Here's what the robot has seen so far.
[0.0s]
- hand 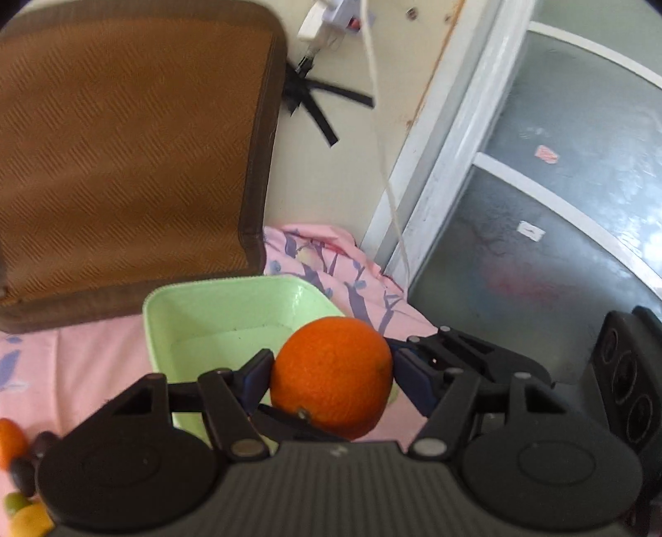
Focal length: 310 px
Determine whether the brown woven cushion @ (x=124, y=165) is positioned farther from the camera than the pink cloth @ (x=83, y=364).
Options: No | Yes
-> Yes
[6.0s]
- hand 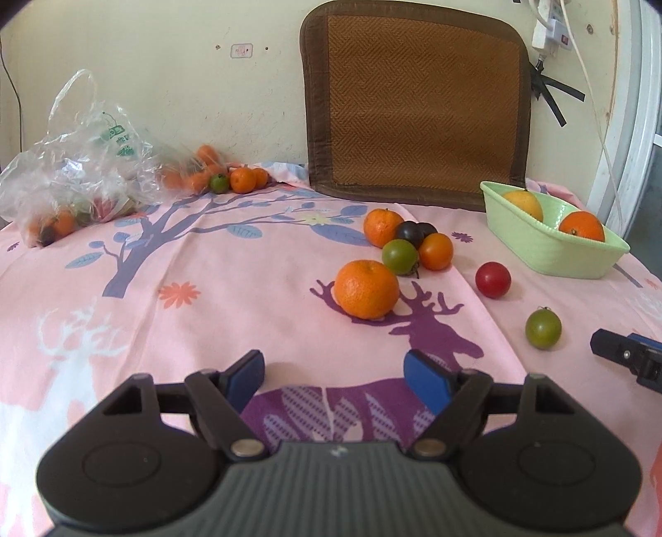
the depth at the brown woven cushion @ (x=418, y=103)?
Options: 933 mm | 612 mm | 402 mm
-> 402 mm
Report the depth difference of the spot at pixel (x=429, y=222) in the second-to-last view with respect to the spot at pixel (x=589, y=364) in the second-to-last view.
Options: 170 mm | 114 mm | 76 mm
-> 170 mm
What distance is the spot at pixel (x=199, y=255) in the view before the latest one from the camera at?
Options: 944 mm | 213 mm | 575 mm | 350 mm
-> 350 mm
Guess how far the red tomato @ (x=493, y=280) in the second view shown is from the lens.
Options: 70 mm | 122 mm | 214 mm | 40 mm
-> 214 mm
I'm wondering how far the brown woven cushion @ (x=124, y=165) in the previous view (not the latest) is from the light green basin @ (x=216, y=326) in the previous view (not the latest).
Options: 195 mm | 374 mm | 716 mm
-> 195 mm
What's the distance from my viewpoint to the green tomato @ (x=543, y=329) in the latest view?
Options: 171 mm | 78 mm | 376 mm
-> 171 mm
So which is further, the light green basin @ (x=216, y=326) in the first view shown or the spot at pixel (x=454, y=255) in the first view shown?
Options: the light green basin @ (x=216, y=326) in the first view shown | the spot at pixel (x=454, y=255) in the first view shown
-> the spot at pixel (x=454, y=255) in the first view shown
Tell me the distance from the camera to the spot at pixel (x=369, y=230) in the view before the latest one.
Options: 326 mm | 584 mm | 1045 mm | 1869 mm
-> 584 mm
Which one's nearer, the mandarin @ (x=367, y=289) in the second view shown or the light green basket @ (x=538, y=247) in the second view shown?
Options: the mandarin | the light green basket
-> the mandarin
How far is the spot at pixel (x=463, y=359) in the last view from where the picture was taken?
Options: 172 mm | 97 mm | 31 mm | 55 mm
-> 172 mm
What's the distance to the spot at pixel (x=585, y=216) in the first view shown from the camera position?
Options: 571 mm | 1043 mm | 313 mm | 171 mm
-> 313 mm
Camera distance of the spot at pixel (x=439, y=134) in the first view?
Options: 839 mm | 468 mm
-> 468 mm
